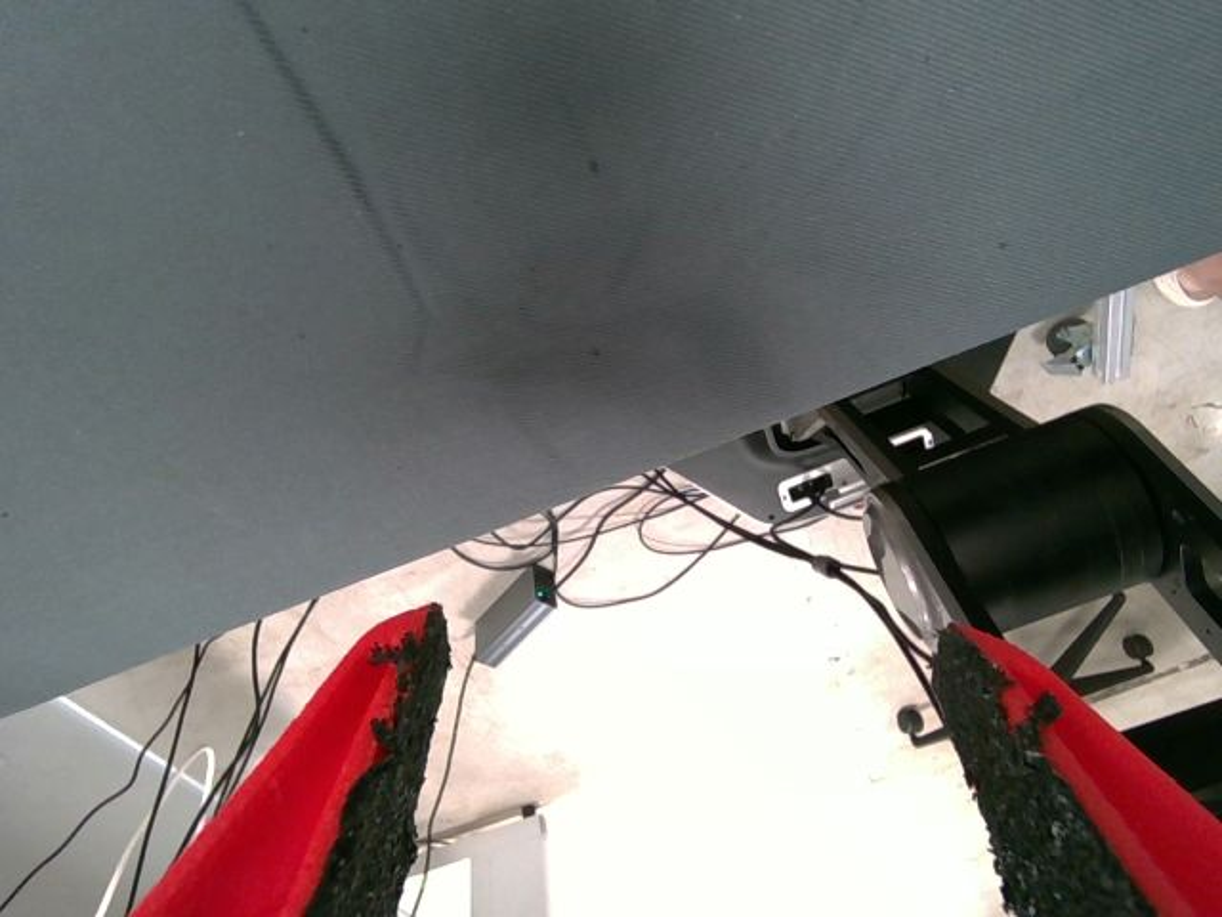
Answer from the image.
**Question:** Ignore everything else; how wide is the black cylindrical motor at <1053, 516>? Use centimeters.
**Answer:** 12.3 centimetres

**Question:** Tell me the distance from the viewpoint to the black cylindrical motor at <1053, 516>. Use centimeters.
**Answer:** 46.0 centimetres

